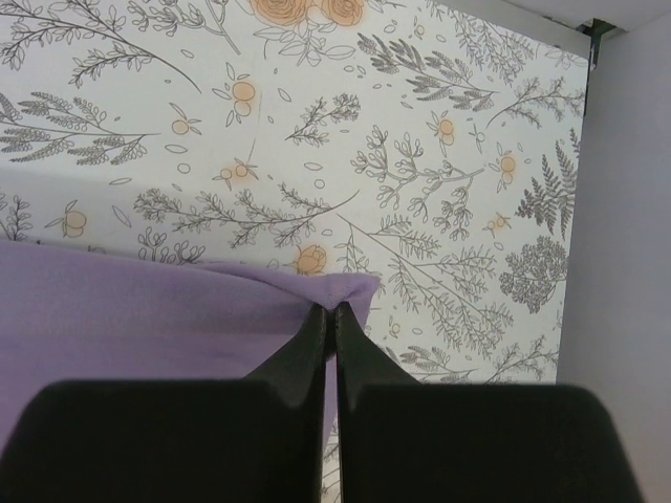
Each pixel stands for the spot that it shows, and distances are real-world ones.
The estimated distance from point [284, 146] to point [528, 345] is 23.2 cm.
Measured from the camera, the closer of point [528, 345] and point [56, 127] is point [56, 127].
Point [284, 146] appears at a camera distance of 24.7 cm.
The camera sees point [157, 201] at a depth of 22.4 cm.
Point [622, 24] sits 34.0 cm from the camera.
